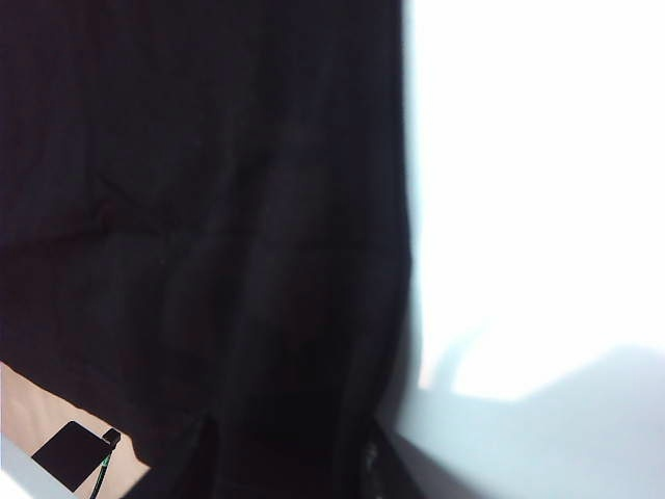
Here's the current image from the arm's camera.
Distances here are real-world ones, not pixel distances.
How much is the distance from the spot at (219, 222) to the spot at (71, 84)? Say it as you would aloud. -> seven centimetres
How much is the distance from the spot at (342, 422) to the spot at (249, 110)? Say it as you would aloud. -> seven centimetres
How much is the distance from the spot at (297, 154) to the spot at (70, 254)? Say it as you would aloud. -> eleven centimetres
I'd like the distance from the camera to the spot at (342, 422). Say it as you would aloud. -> eleven centimetres
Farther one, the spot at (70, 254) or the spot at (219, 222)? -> the spot at (70, 254)
